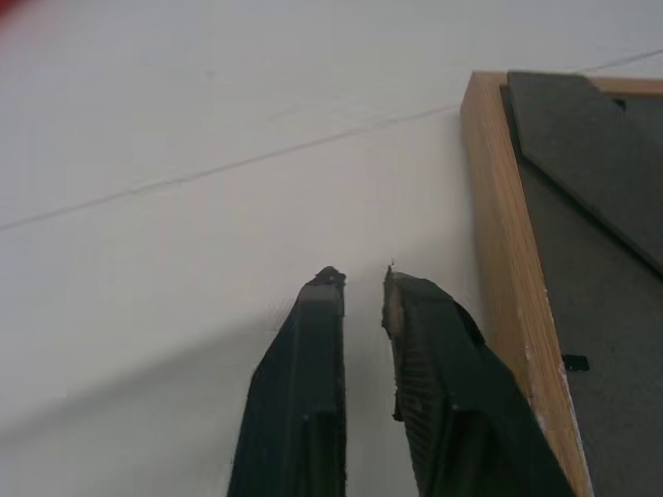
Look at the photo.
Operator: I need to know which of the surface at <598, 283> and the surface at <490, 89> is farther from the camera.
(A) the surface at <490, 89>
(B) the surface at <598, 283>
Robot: (A)
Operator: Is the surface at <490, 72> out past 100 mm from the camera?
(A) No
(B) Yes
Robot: (B)
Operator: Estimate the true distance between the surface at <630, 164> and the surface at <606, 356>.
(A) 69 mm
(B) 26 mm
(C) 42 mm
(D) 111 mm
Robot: (A)
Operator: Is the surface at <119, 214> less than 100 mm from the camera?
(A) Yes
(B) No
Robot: (B)
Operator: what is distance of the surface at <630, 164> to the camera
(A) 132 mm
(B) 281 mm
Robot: (A)
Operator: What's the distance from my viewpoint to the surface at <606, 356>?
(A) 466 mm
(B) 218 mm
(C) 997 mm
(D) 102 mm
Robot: (D)
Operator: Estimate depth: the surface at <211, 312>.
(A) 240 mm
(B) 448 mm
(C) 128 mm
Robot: (C)
